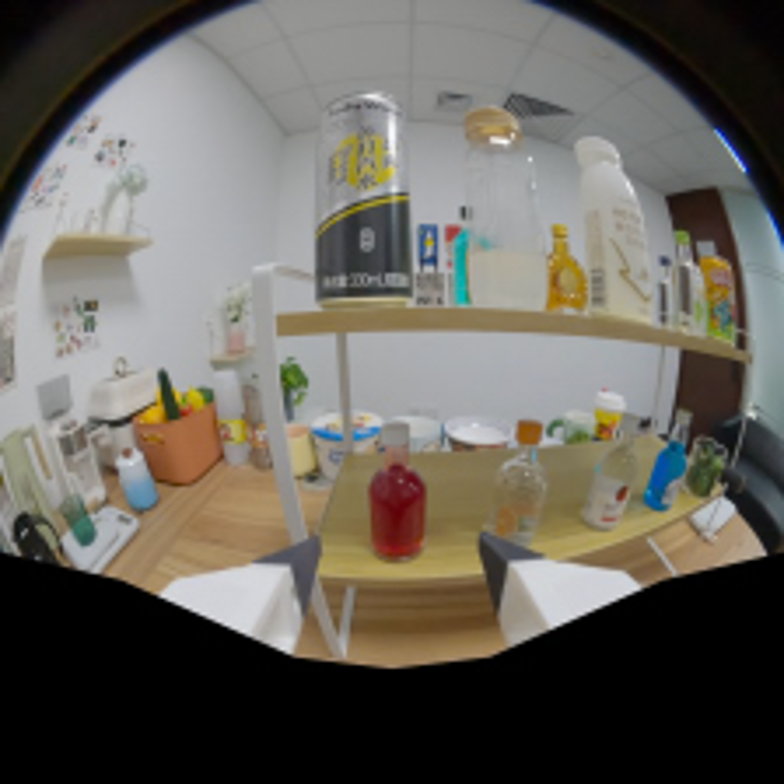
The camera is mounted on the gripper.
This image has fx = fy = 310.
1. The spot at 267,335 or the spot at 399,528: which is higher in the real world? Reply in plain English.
It's the spot at 267,335.
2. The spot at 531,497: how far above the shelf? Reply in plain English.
Its height is 4.9 cm.
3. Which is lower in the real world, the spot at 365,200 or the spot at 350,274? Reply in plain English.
The spot at 350,274 is lower.
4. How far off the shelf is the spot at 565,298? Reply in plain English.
It's 18.7 cm up.
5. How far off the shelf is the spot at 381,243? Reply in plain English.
It's 20.0 cm up.
